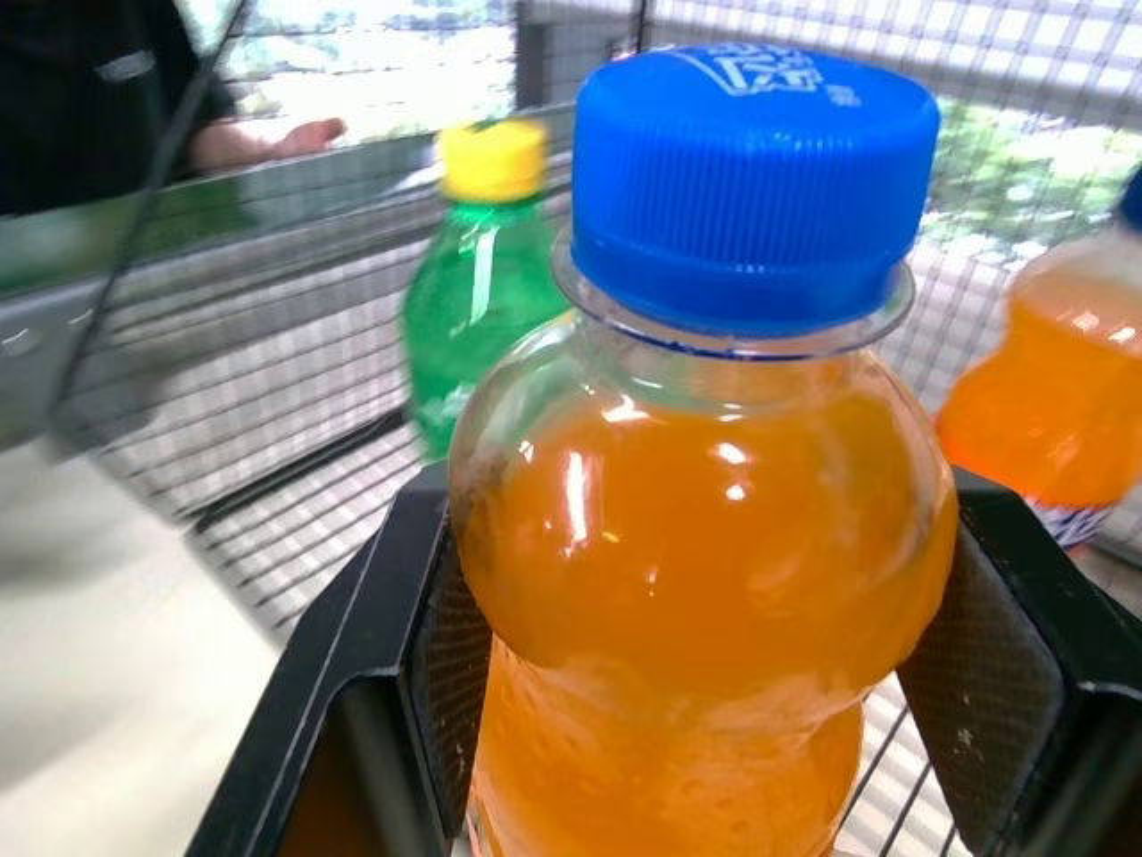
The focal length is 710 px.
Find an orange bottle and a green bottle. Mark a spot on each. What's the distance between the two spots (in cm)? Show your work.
Orange bottle: pixel (703, 495), depth ≈ 6.3 cm
Green bottle: pixel (482, 290), depth ≈ 19.4 cm
Gap in the image plane ≈ 5.5 cm
Depth gap = 19.4 - 6.3 = 13.1 cm
Total distance = sqrt(gap in the image plane^2 + depth gap^2) = sqrt(5.5^2 + 13.1^2) = 14.2 cm
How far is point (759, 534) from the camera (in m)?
0.06
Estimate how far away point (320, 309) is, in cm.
42.6
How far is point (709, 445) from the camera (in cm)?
6.3
